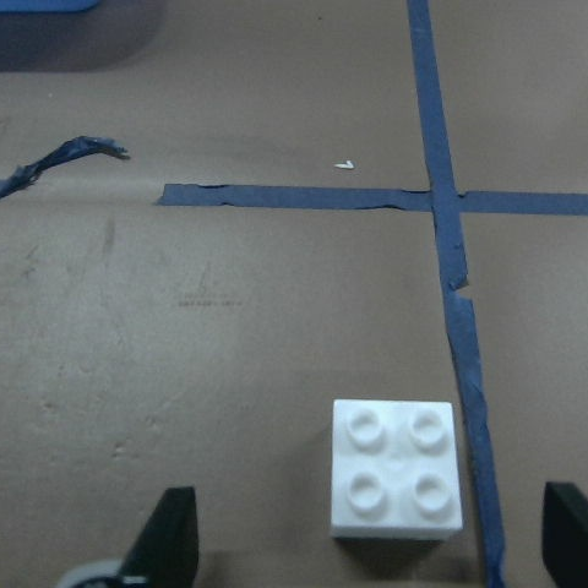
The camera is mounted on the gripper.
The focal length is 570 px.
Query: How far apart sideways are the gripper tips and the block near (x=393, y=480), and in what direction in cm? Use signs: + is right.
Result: 0.5
